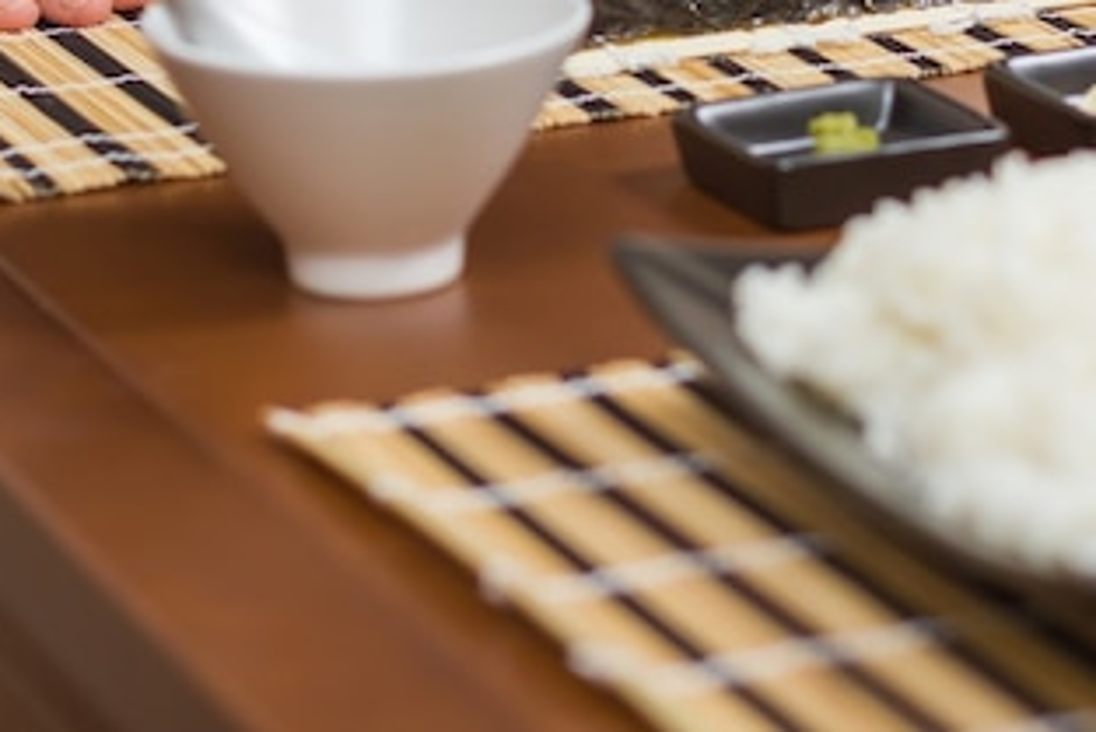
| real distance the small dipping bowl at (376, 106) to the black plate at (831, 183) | 0.14 m. |
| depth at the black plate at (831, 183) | 1.31 m. |
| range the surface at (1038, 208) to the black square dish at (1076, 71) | 0.28 m. |
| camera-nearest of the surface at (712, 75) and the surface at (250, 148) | The surface at (250, 148). |
